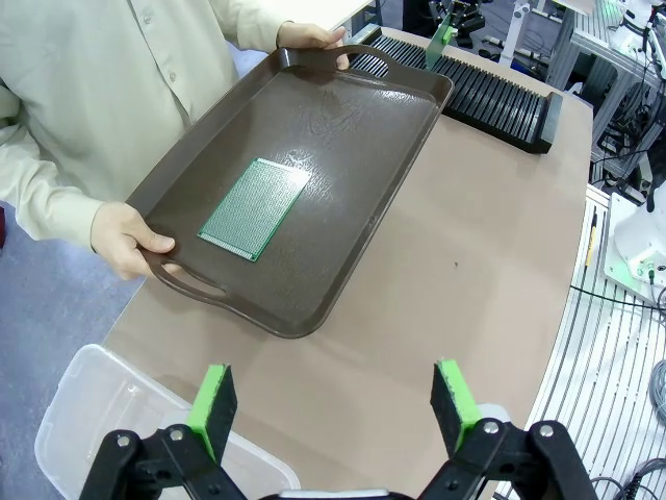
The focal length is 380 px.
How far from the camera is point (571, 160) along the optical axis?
0.623 m

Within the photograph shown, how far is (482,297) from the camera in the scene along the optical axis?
509 mm

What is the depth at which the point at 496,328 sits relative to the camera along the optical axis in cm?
48.7

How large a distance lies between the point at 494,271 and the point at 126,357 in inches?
21.96

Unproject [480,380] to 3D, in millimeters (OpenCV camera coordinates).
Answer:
(196, 166, 456)

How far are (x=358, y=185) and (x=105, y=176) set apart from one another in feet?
1.299

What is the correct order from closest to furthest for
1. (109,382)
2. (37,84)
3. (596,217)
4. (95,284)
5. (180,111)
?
1. (37,84)
2. (109,382)
3. (180,111)
4. (596,217)
5. (95,284)

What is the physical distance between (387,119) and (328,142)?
0.274 ft

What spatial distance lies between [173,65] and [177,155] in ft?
0.528

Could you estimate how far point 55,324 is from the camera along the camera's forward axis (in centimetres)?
140.3

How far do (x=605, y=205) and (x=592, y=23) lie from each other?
2.696ft

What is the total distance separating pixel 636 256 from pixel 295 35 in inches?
30.95

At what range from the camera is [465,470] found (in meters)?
0.081

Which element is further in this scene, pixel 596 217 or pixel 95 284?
pixel 95 284

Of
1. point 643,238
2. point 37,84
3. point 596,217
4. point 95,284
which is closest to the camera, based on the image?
point 37,84

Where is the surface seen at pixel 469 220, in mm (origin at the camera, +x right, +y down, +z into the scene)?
(216, -56, 567)

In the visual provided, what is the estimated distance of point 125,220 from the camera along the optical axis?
0.386 meters

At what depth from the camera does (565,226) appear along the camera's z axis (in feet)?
1.828

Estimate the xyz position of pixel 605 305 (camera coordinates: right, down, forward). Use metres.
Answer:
(0.554, 0.102, 0.622)

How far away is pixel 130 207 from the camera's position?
0.399m

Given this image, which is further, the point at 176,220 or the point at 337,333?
the point at 337,333

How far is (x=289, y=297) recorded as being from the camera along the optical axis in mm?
374

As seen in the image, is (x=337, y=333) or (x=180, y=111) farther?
(x=180, y=111)
